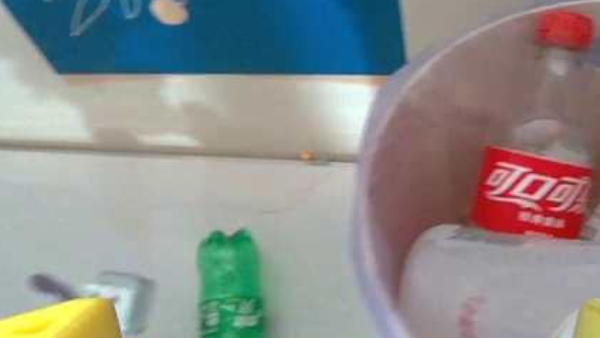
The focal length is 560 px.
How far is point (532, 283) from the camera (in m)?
0.23
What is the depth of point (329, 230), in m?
0.60
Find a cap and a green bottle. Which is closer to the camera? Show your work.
Cap: at (566, 29), depth ≈ 31.4 cm
Green bottle: at (233, 330), depth ≈ 49.3 cm
Compare the depths: 31.4 < 49.3
Closer: cap
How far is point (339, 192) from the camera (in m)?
0.63
